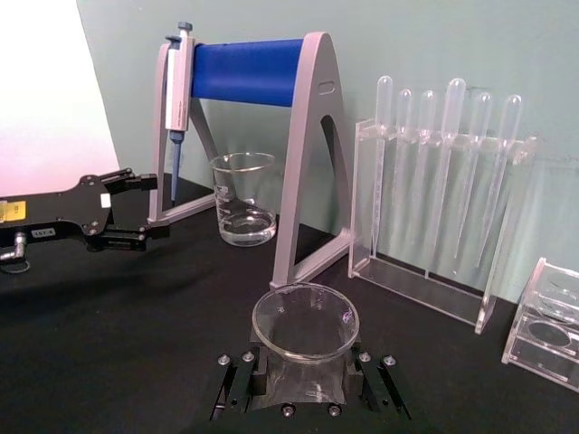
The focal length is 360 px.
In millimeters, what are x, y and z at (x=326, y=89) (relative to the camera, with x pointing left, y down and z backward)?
(-39, -130, -361)

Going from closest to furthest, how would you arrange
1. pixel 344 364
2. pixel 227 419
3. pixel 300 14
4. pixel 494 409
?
pixel 227 419 → pixel 344 364 → pixel 494 409 → pixel 300 14

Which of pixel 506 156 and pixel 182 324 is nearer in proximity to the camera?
pixel 506 156

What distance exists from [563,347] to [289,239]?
26.2 centimetres

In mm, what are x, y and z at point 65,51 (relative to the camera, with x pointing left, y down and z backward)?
(538, -404, -856)

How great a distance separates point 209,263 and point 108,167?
717 millimetres

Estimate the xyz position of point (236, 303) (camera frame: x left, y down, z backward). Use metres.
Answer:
(0.057, 0.096, -0.398)

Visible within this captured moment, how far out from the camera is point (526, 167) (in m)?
0.289

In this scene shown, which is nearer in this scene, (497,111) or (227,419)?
(227,419)

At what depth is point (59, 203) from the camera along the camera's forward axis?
0.333 m

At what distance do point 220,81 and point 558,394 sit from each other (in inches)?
17.98

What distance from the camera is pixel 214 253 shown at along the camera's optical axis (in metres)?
0.494

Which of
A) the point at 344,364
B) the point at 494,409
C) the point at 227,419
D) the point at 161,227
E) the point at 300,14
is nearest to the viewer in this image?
the point at 227,419

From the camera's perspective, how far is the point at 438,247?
0.417 m

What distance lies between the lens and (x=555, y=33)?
11.21 inches

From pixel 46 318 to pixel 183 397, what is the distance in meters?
0.204

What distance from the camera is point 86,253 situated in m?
0.508

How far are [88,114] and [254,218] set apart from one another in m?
0.701

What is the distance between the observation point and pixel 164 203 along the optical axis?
613 mm

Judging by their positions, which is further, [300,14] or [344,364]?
[300,14]

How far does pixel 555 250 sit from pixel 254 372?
0.340 meters

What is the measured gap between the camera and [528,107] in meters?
0.314

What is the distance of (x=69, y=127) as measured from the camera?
0.914 metres
